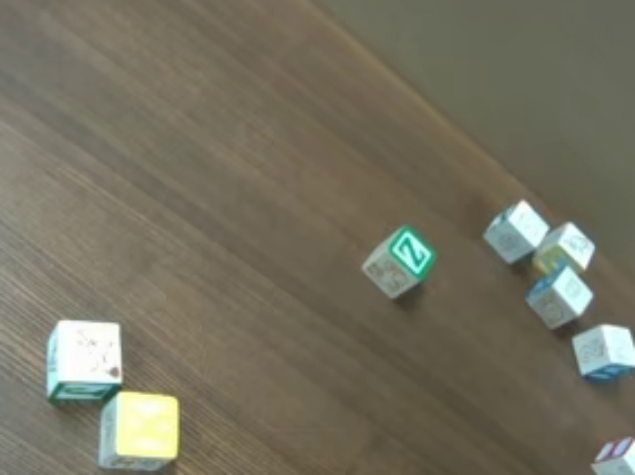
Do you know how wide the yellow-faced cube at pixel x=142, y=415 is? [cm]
~3.6 cm.
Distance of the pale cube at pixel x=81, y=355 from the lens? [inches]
~13.3 in.
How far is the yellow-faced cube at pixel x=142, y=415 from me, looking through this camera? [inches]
~13.4 in.
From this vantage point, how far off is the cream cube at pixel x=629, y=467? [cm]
~47.8 cm.
